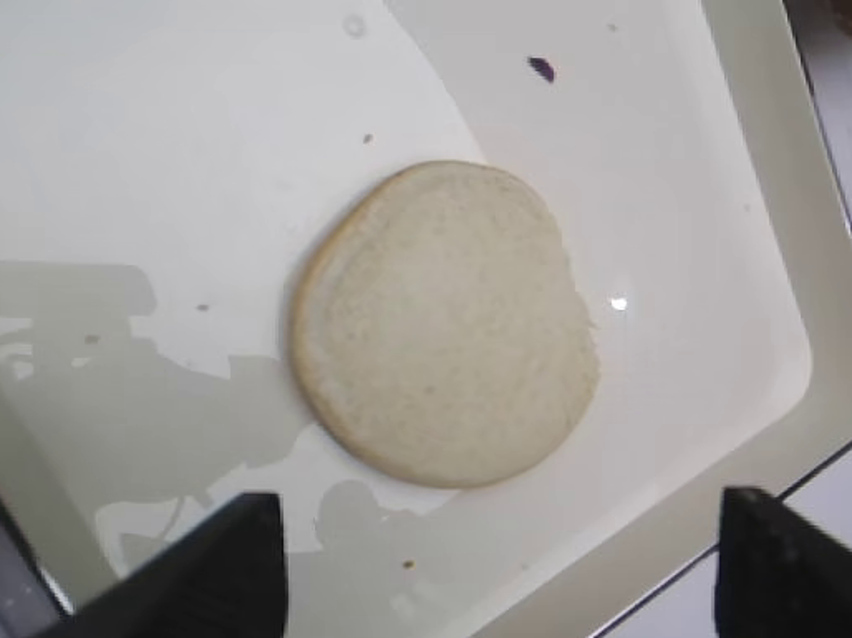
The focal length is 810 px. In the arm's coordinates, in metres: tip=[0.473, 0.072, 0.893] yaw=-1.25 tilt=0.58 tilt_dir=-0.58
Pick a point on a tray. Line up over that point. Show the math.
Tray: at (166, 149)
Going straight down, the gripper lands at: (308, 454)
Gap right in the picture ≈ -0.034 m
Gap up in the picture ≈ 0.078 m
Picture right, in the arm's axes = (cos(yaw), sin(yaw)) = (cos(-1.25), sin(-1.25)) = (0.315, -0.949)
Picture up, in the arm's axes = (-sin(yaw), cos(yaw)) = (0.949, 0.315)
Move = gap right × picture right + gap up × picture up = -0.034 × (0.315, -0.949) + 0.078 × (0.949, 0.315) = (0.063, 0.057) m
Goal = tip + move = (0.473, 0.072) + (0.063, 0.057) = (0.536, 0.129) m
Distance to move = √(0.063² + 0.057²) = 0.085 m
Lined up before the move (within 0.02 m)? 0.085 ≥ 0.02, so no
